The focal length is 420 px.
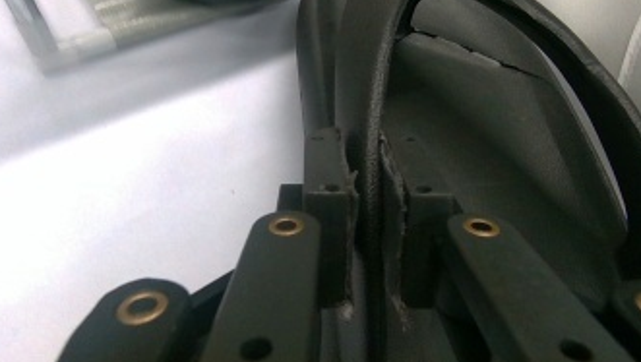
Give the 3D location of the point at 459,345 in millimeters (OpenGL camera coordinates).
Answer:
(24, -28, -71)

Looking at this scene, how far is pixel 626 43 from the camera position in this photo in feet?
0.540

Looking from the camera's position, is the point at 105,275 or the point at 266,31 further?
the point at 266,31

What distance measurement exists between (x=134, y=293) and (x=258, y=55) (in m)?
0.178

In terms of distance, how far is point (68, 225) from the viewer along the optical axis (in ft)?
0.534

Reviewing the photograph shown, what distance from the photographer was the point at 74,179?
0.173 meters

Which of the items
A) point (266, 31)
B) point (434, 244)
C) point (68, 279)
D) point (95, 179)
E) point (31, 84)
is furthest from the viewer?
point (266, 31)

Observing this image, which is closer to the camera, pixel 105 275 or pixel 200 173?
pixel 105 275

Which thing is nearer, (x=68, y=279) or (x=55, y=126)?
(x=68, y=279)

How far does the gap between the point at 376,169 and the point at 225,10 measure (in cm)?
17.4

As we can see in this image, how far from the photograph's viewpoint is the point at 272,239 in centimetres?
7.4

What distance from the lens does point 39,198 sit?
0.167 m

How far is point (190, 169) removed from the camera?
181 millimetres

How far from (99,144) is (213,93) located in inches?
2.18

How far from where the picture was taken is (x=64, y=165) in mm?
176

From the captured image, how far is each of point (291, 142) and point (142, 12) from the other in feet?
0.365

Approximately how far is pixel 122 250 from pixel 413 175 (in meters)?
0.121

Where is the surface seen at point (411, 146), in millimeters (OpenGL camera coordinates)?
(22, 9, -102)

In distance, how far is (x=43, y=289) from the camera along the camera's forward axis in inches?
5.90

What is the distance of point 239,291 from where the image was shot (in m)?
0.061

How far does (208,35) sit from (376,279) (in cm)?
17.9

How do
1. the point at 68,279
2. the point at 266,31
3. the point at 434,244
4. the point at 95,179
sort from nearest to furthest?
the point at 434,244, the point at 68,279, the point at 95,179, the point at 266,31

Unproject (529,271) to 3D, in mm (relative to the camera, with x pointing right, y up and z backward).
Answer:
(32, -14, -64)
